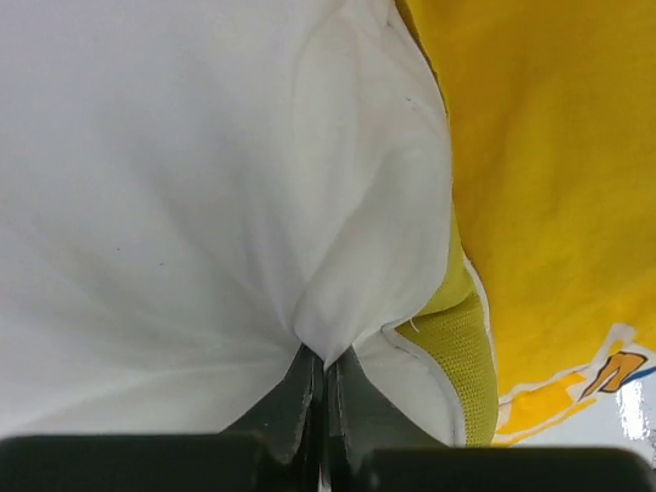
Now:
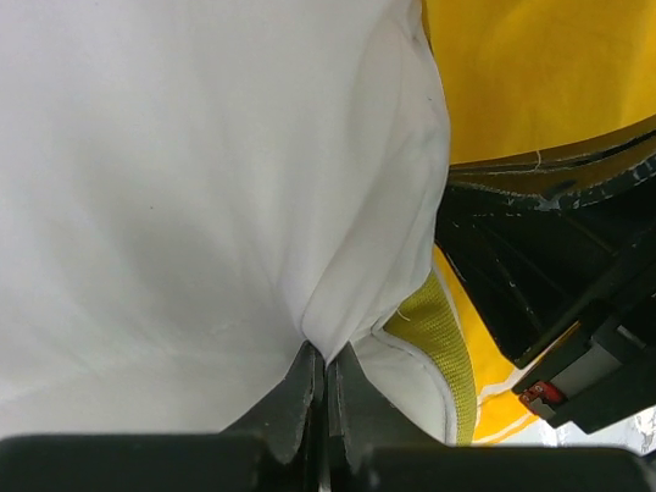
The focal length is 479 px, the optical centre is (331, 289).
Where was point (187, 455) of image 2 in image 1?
on the gripper
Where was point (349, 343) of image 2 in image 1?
moved
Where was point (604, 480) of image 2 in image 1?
on the gripper
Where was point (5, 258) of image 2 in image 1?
out of view
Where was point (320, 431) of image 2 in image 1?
on the gripper
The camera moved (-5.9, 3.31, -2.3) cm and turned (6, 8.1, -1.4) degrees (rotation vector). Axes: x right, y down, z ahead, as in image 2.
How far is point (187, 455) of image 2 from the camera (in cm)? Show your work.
In image 1: it moves with the camera, so can't triangulate
Depth by eye ≈ 3.3 cm
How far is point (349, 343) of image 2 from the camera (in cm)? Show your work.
In image 1: it moved, so can't triangulate
Depth by eye ≈ 13.5 cm
